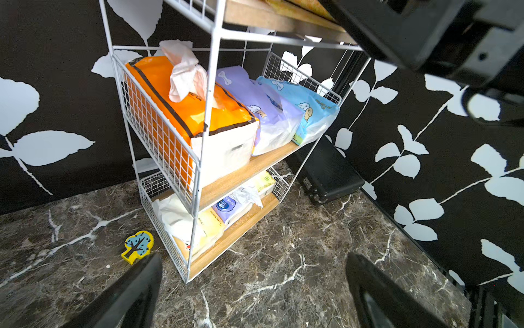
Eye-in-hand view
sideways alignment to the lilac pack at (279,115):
Right by 3 cm
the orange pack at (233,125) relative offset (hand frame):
Left by 2 cm; up by 3 cm; forward by 12 cm
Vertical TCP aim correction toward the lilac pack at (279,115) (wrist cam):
Up
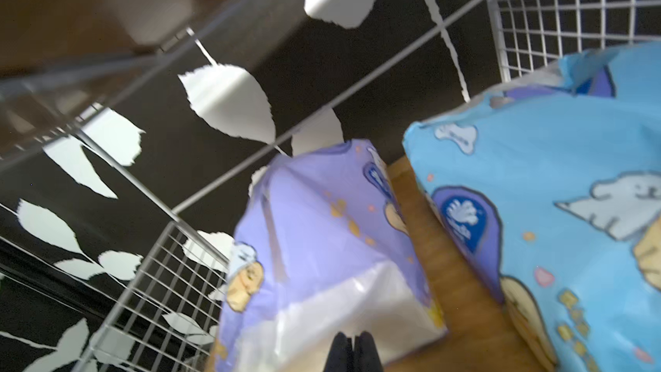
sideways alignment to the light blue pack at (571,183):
Right by 7 cm
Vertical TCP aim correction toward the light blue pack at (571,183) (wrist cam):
Up
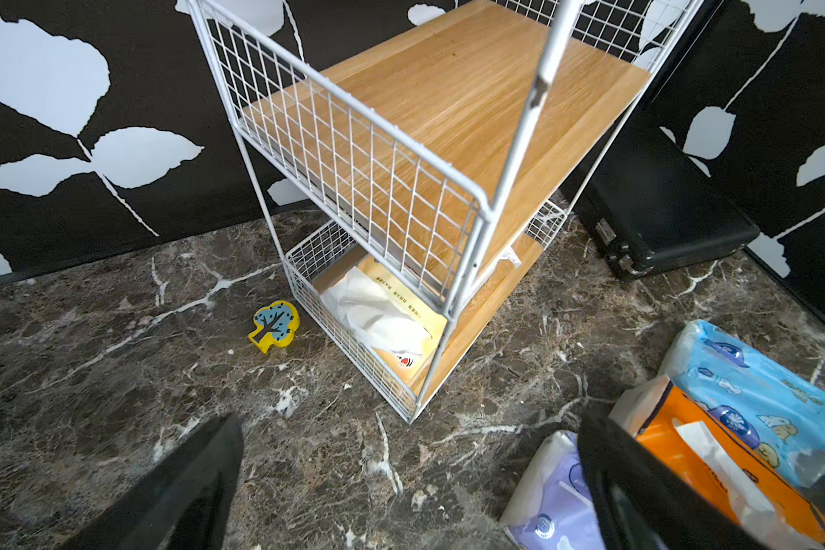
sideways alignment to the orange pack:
Right by 23 cm
